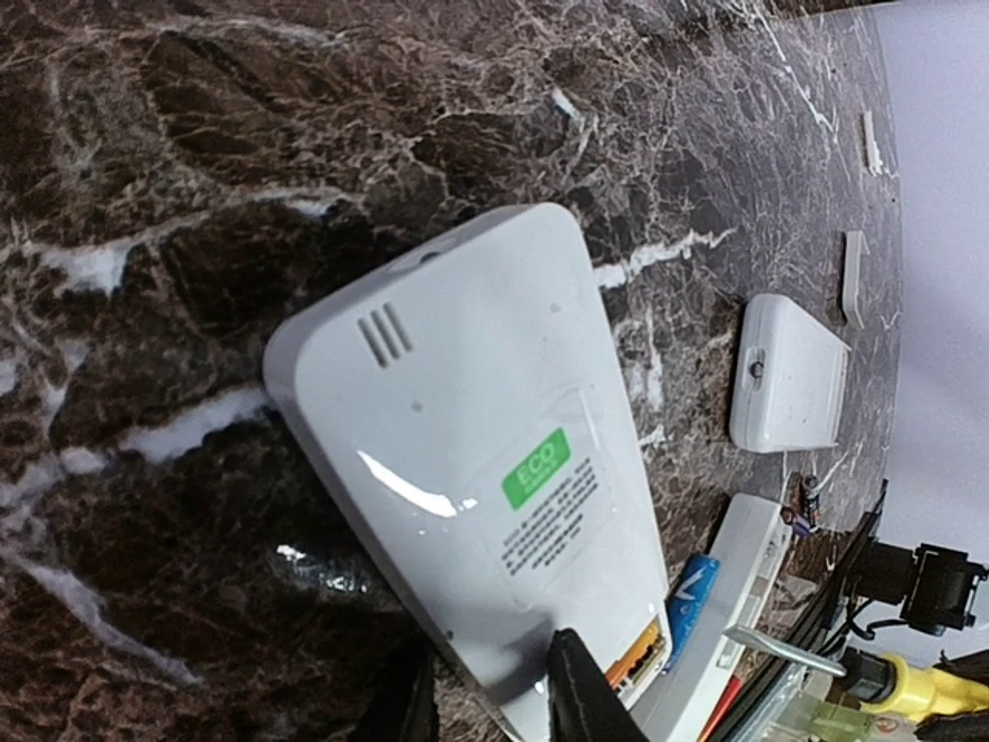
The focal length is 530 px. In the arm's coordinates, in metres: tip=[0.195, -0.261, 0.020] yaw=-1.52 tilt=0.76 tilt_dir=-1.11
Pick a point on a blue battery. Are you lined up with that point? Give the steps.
Blue battery: at (685, 606)
Spot straight below the gripper: (493, 654)
Error right in the picture: about 0.087 m
Error up in the picture: about -0.032 m (measured parallel to the ground, though from here the point appears above the landing spot)
Picture right, in the arm's axes = (cos(yaw), sin(yaw)) = (cos(-1.52), sin(-1.52)) = (0.051, -0.999)
Picture up, in the arm's axes = (-sin(yaw), cos(yaw)) = (0.999, 0.051)
Move = error right * picture right + error up * picture up = 0.087 * (0.051, -0.999) + (-0.032) * (0.999, 0.051) = (-0.028, -0.089) m
Target = tip + move = (0.195, -0.261) + (-0.028, -0.089) = (0.167, -0.350) m
Distance to move = sqrt((-0.028)^2 + (-0.089)^2) = 0.093 m
Lined up (within 0.02 m)? 0.093 >= 0.02, so no
